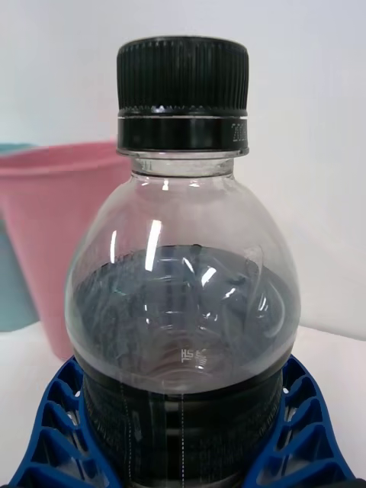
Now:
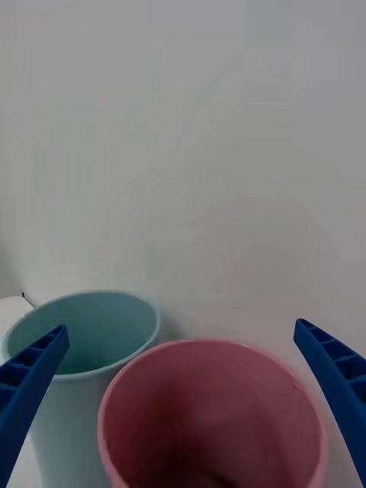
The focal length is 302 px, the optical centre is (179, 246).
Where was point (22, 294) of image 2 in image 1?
out of view
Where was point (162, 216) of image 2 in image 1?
[22, 57]
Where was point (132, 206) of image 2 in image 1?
out of view
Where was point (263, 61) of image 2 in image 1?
out of view
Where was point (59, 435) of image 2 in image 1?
out of view
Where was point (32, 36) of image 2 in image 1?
out of view
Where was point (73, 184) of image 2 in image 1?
out of view
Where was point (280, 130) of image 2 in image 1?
out of view
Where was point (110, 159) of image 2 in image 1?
out of view
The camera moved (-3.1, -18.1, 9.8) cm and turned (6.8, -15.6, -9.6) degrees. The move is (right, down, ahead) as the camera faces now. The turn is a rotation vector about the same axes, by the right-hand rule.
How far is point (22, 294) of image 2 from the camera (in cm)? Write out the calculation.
Match in image 1: out of view, so can't triangulate
Estimated depth ~ 82.4 cm
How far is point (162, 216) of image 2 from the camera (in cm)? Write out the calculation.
Match in image 1: (22, 57)
Lens distortion: too large to triangulate
Estimated depth ~ 34.3 cm
